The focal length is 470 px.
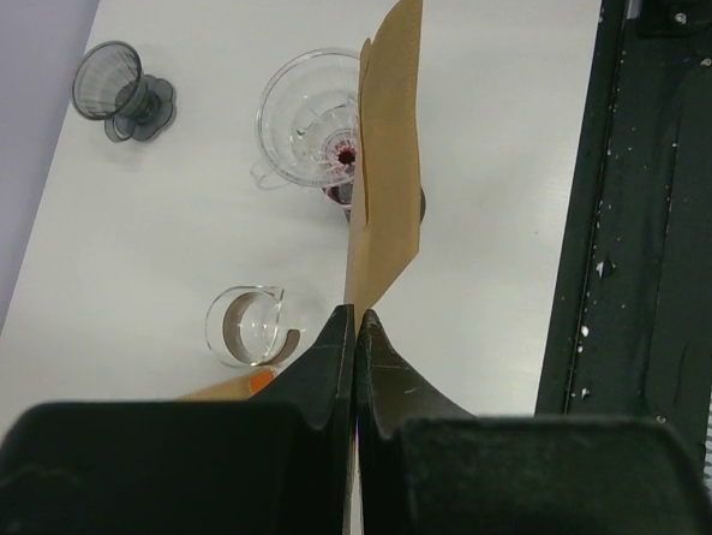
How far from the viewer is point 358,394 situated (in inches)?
3.34

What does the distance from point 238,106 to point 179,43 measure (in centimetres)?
14.8

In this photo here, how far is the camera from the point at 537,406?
18.19 inches

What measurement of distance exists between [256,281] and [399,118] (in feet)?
1.452

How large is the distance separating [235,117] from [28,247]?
364 millimetres

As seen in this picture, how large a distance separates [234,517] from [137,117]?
677 mm

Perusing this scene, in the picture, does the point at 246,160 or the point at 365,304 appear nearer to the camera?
the point at 365,304

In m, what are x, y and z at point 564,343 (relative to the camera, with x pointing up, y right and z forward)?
(-0.075, 0.206, 0.464)

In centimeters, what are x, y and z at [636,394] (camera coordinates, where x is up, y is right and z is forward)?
(-11.8, 26.2, 43.6)

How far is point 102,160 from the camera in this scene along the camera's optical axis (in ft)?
2.149

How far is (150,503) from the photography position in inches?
1.19

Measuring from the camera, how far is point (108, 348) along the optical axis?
0.603 m

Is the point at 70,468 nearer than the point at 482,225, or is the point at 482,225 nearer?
the point at 70,468

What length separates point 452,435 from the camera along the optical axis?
33 mm

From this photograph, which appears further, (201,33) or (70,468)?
(201,33)

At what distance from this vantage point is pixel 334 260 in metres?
0.540

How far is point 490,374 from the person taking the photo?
477 mm

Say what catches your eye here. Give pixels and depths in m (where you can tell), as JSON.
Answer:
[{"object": "clear dripper", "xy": [304, 123]}, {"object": "coffee filter", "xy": [388, 177], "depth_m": 0.143}]
